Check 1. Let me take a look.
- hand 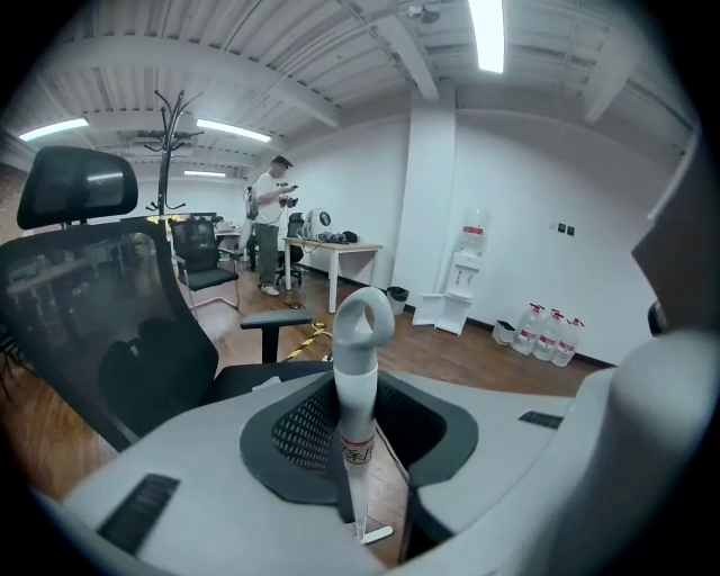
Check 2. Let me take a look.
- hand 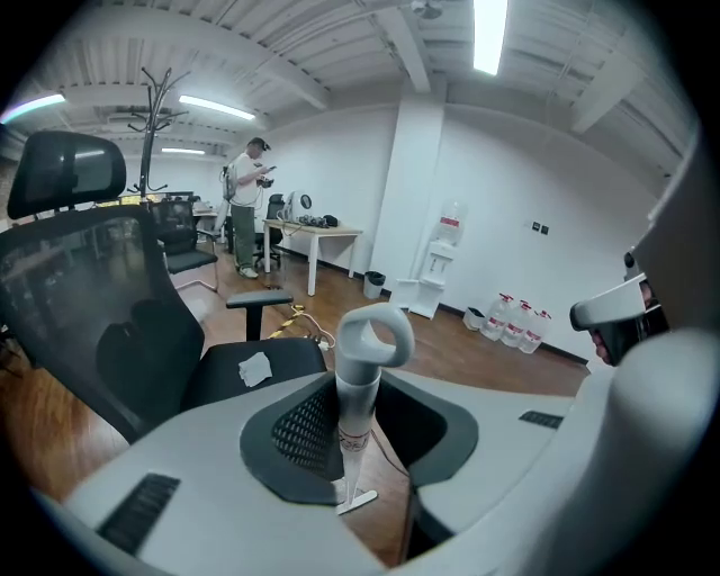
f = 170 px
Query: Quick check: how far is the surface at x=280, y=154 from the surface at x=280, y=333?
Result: ~3.52 meters
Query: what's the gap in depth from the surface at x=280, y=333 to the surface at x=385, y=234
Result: ~0.85 meters
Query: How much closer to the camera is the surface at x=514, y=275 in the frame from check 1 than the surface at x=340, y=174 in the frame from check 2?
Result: 0.81 meters
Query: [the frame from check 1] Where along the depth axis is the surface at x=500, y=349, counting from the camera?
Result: ~1.50 meters
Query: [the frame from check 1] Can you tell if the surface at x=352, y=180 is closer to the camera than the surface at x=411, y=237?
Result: No
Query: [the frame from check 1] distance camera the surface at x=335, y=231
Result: ~2.90 meters
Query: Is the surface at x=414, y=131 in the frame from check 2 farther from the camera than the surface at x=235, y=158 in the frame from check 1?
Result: No
